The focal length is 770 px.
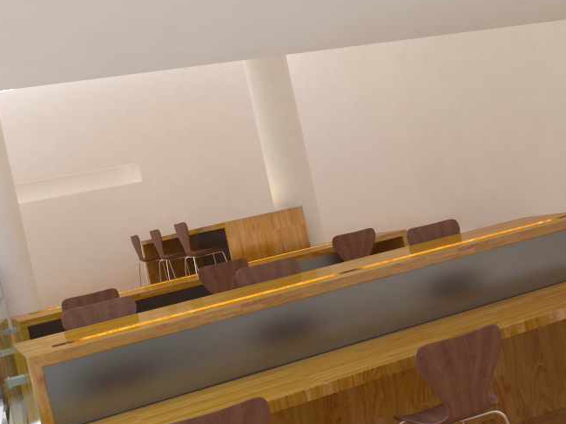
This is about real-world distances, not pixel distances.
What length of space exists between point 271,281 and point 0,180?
14.9 ft

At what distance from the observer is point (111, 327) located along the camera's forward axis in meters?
3.46

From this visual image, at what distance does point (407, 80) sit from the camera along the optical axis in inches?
324

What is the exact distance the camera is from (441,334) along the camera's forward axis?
3.35m

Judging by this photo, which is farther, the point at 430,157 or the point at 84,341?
the point at 430,157

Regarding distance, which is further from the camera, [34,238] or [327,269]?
[34,238]

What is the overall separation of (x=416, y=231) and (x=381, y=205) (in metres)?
4.43

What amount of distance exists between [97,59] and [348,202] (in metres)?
8.76

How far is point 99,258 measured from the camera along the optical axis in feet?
32.3

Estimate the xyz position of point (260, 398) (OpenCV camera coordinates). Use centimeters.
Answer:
(-7, 61, 251)

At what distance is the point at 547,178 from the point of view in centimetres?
669

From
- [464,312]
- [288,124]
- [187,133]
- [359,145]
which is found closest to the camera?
[464,312]

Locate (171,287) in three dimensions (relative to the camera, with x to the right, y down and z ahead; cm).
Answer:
(-82, 56, 567)

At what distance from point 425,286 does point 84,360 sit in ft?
5.40

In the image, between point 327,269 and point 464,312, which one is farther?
point 327,269

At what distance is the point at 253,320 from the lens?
11.1 ft

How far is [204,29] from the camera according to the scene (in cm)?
114

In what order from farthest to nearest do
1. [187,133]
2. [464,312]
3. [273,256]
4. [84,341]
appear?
1. [187,133]
2. [273,256]
3. [464,312]
4. [84,341]

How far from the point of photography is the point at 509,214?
7.20 metres

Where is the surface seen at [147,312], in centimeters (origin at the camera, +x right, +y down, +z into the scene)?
(-67, 50, 382)

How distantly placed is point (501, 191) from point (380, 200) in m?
2.13

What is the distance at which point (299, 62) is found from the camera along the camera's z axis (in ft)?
34.0

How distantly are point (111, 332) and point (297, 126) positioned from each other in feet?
14.9
